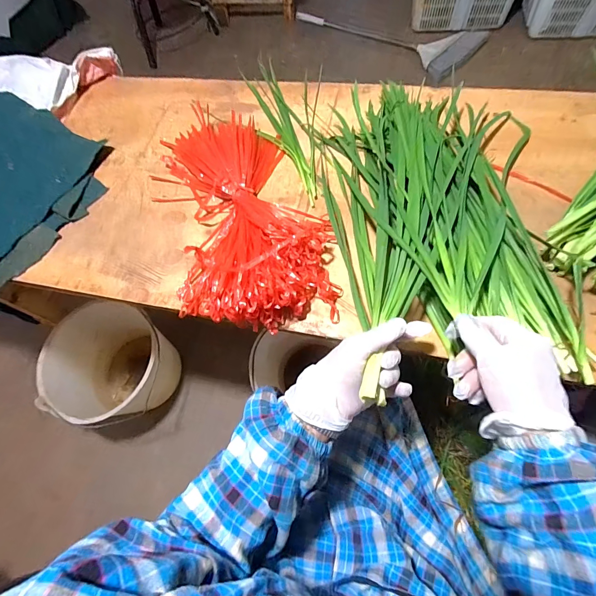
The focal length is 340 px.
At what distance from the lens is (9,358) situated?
1.190 m

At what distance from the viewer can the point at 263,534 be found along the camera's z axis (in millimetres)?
314

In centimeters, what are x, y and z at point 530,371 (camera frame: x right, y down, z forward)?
(18.6, 5.9, 27.4)

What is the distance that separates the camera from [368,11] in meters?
1.562

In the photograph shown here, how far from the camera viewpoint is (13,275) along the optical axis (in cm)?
52.7

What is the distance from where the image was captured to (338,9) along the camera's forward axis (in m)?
1.623

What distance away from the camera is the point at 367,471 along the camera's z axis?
1.529ft

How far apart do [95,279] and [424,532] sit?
58.9cm

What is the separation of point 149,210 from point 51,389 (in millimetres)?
622

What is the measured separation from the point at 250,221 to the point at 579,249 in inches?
15.47

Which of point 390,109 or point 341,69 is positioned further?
point 341,69

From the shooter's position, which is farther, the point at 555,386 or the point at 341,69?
the point at 341,69

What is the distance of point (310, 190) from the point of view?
1.686 ft

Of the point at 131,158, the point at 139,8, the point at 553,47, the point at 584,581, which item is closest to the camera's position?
the point at 584,581

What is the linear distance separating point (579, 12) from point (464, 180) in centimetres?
145.8

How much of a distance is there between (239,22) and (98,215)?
171.7 cm

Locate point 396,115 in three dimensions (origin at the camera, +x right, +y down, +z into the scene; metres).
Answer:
(0.147, -0.273, 0.511)

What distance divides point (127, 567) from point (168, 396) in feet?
2.812

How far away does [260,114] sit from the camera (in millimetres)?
592

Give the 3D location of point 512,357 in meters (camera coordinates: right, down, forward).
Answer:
(0.178, 0.049, 0.284)

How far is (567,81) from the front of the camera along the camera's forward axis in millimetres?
1351

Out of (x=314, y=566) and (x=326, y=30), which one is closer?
(x=314, y=566)

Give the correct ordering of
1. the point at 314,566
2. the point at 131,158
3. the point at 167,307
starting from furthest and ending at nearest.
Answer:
the point at 131,158, the point at 167,307, the point at 314,566
